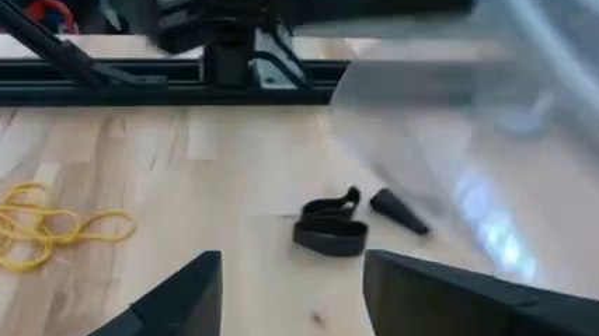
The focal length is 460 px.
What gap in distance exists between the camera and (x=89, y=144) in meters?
0.408

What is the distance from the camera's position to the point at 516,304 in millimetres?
66

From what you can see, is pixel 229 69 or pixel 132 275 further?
pixel 229 69

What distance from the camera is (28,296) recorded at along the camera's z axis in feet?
0.904

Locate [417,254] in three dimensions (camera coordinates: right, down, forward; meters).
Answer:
(0.088, 0.066, 0.353)

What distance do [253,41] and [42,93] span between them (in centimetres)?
22.2

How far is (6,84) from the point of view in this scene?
1.441ft

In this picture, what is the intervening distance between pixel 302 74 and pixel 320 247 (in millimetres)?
241

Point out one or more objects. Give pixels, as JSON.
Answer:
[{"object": "yellow bands", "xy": [23, 233]}, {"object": "black bands", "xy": [333, 228]}]

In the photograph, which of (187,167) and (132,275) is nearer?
(132,275)

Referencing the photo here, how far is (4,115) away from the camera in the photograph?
1.410 ft

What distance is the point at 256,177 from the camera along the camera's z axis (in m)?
0.401

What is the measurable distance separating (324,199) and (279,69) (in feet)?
0.688

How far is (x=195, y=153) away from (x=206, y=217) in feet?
0.284

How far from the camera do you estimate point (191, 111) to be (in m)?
0.474

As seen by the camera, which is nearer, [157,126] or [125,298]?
[125,298]

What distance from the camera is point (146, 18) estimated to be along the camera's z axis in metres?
0.175

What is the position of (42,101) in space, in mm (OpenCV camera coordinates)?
(-265, -69, 445)
